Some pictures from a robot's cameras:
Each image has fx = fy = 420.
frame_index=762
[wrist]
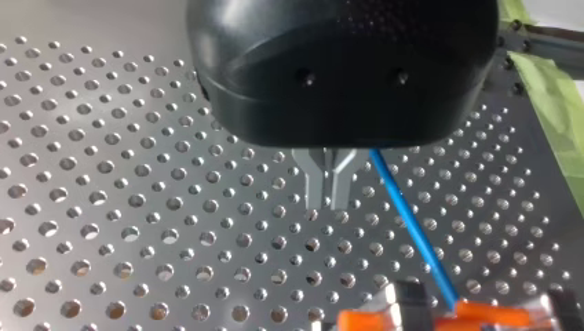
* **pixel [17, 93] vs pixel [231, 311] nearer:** pixel [231, 311]
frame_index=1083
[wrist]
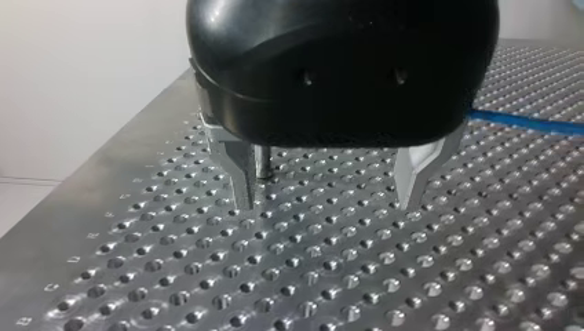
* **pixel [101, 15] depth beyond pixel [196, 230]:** 917 millimetres
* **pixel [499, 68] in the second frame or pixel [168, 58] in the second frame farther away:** pixel [168, 58] in the second frame
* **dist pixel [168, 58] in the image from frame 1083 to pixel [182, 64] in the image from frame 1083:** 41 millimetres
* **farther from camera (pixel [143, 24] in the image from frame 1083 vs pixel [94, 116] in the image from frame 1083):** pixel [94, 116] in the image from frame 1083
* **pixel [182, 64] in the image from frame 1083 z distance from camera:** 1217 millimetres
